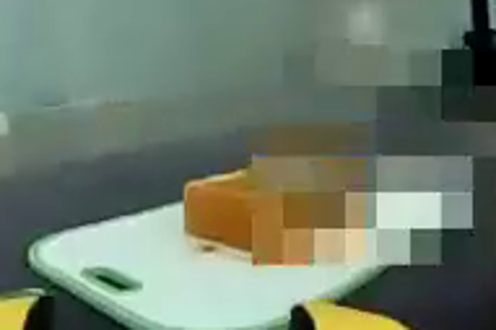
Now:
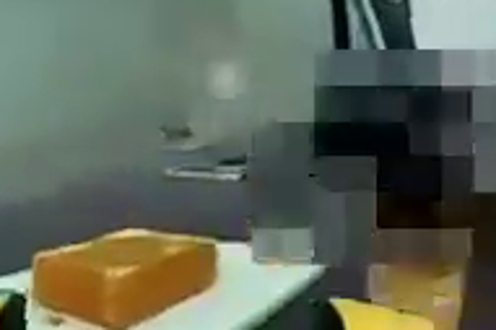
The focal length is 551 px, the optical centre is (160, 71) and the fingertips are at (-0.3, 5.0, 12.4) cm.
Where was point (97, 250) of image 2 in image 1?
[246, 179]
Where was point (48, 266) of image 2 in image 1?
[198, 195]
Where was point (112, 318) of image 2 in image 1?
[258, 246]
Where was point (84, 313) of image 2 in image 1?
[232, 240]
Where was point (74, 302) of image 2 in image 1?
[223, 230]
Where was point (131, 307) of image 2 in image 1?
[276, 237]
